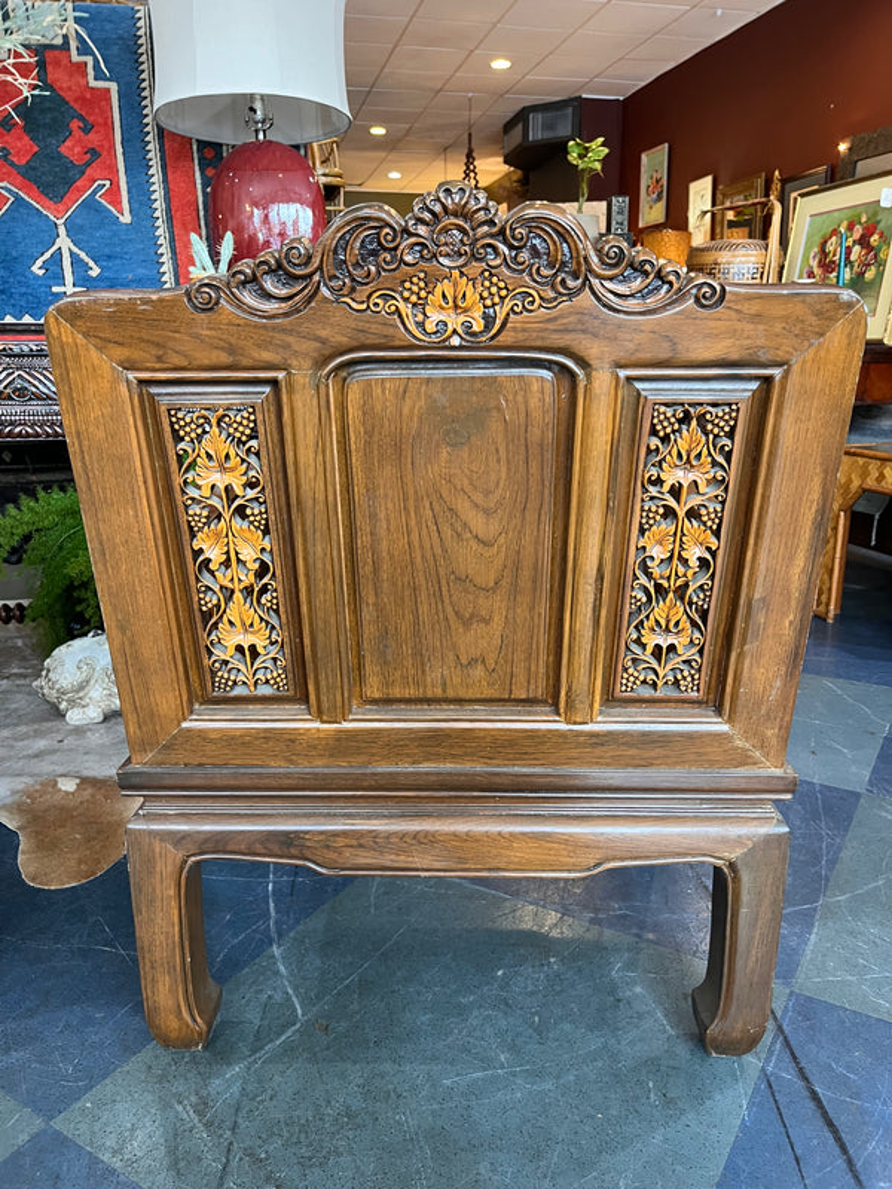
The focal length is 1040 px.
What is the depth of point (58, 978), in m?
1.520
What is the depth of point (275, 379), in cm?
106.5
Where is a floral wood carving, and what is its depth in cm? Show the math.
Pixel: (454, 268)
Edge pixels: (191, 286), (721, 286)
Size in the image = 721 - 191 = 530 px
Physical size ≈ 51.6 cm
Distance from the camera = focal length * physical size / size in the image = 1040 * 51.6 / 530 = 101.3 cm
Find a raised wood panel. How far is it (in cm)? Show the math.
Pixel: (455, 529)
Edge pixels: (452, 366), (455, 702)
Size in the image = sqrt((455 - 452)^2 + (702 - 366)^2) = 336 px
Physical size ≈ 36.1 cm
Distance from the camera = focal length * physical size / size in the image = 1040 * 36.1 / 336 = 111.7 cm
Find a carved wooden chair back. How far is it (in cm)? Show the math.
Pixel: (458, 564)
Edge pixels: (95, 558), (815, 575)
Size in the image = sqrt((815 - 95)^2 + (575 - 558)^2) = 720 px
Physical size ≈ 77.9 cm
Distance from the camera = focal length * physical size / size in the image = 1040 * 77.9 / 720 = 112.5 cm
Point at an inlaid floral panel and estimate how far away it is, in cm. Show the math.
Pixel: (675, 549)
Edge pixels: (657, 694), (696, 406)
Size in the image = sqrt((696 - 657)^2 + (694 - 406)^2) = 291 px
Physical size ≈ 31.5 cm
Distance from the camera = focal length * physical size / size in the image = 1040 * 31.5 / 291 = 112.6 cm
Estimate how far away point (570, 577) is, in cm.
113.4
